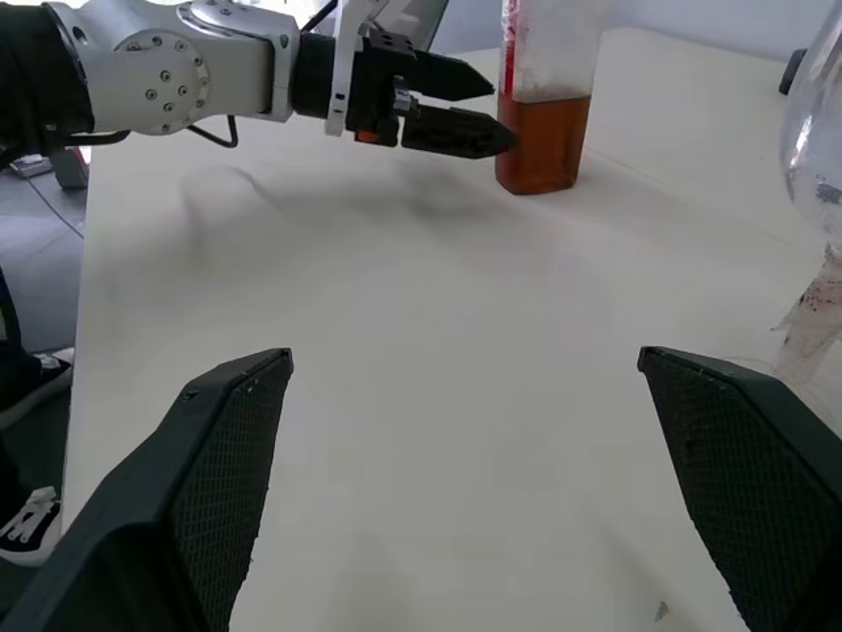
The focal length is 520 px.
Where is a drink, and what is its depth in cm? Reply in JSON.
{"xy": [542, 165], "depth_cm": 35.9}
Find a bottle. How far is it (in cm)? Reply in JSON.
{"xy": [550, 36], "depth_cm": 30.7}
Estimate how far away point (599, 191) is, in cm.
39.1
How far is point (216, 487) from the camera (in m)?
0.068
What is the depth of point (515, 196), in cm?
39.0
